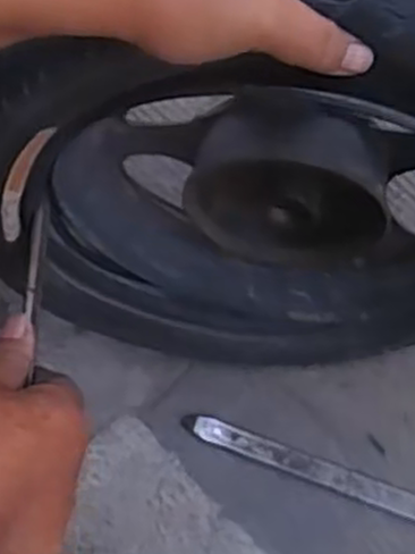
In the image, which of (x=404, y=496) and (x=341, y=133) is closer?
(x=341, y=133)

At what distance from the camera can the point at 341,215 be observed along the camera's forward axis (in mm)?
500

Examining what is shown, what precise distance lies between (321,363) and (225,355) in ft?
0.241

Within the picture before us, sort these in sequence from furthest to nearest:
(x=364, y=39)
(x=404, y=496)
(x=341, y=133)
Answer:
(x=404, y=496) > (x=341, y=133) > (x=364, y=39)

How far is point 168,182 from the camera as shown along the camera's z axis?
0.722 m

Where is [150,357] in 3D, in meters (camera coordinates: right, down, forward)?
(-0.043, 0.061, 0.675)

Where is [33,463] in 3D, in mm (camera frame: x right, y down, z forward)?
(-75, 81, 391)

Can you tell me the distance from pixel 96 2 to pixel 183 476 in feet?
1.351

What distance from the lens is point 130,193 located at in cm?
57.2

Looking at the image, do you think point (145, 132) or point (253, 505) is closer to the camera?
point (145, 132)

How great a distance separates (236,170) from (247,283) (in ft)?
0.541

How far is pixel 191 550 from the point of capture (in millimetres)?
634

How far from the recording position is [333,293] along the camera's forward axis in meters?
0.618

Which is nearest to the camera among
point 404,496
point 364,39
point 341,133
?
point 364,39

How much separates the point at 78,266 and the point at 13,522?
197 mm

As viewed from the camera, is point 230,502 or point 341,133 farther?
point 230,502

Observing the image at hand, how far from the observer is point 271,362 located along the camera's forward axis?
0.646 meters

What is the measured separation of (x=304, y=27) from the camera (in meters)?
0.350

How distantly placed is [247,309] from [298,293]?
1.49 inches

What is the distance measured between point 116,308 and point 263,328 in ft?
0.360

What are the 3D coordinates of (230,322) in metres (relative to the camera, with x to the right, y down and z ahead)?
(0.016, 0.032, 0.613)

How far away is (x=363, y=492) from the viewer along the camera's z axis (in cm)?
62.7

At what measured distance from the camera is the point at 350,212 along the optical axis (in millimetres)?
495
